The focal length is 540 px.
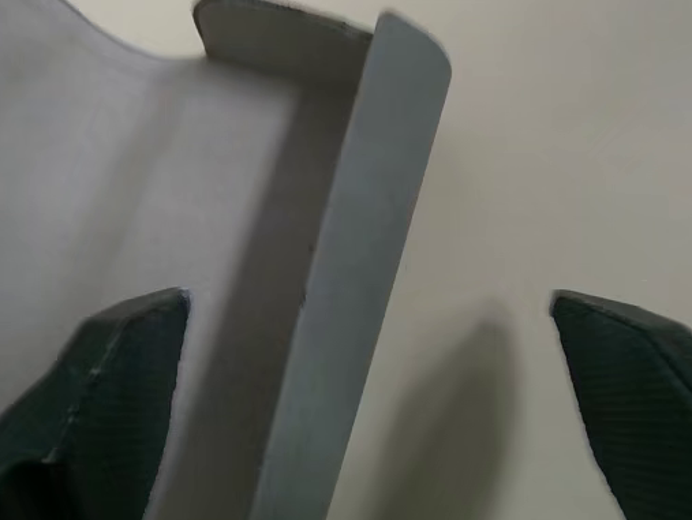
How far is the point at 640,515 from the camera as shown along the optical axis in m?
0.076

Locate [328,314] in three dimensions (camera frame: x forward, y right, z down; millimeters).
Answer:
(81, -3, 8)

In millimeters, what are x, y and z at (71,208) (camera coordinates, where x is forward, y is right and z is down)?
(117, -62, -12)

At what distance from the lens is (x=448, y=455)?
10.4 cm

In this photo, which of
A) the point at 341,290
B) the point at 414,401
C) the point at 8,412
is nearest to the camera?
the point at 8,412

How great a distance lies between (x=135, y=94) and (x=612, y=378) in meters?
0.117

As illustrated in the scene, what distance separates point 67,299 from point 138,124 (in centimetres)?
4.4

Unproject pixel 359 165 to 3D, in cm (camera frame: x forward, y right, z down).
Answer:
(8.7, 0.2, -1.5)

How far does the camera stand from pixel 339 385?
0.269 ft

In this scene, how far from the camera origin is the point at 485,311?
0.365 feet

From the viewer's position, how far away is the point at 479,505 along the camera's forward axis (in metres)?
0.101

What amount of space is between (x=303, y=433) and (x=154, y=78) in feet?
0.314

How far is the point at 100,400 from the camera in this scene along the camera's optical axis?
0.064m

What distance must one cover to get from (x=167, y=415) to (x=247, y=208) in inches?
1.96

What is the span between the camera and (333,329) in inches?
3.20

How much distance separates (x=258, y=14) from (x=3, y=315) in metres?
0.082

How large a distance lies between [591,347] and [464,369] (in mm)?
27

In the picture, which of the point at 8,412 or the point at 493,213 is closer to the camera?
the point at 8,412

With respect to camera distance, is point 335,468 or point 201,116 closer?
point 335,468

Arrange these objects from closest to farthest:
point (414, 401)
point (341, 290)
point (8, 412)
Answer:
point (8, 412), point (341, 290), point (414, 401)

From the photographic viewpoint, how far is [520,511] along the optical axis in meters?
0.100

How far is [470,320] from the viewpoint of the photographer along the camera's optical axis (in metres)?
0.111
